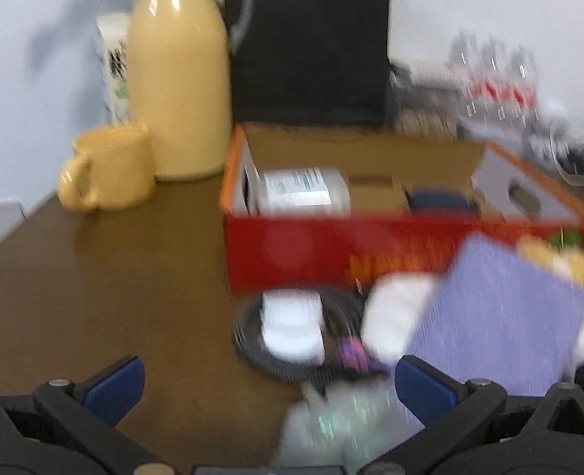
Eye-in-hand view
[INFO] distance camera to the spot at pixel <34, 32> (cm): 59.7
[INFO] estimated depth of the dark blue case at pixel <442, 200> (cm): 38.0
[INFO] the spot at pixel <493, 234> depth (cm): 27.0
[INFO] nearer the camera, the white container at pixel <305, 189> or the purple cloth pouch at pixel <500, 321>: purple cloth pouch
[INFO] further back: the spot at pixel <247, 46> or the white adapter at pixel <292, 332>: spot at pixel <247, 46>
